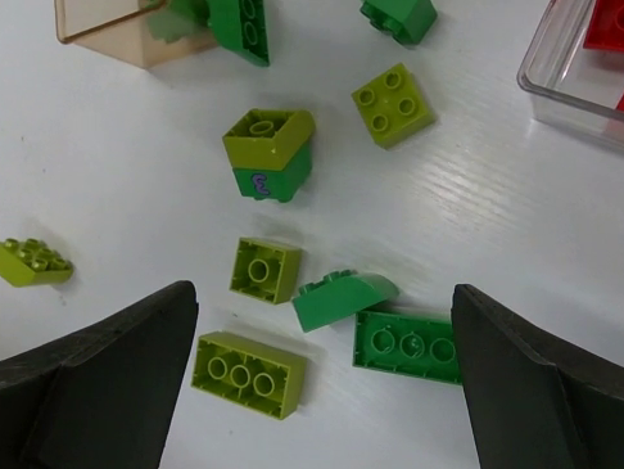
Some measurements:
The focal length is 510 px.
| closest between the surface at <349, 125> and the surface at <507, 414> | the surface at <507, 414> |
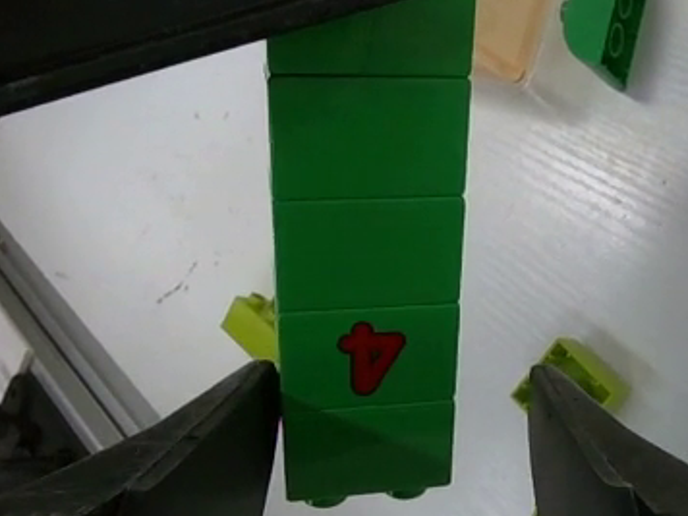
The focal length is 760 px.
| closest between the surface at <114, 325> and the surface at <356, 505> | the surface at <356, 505> |
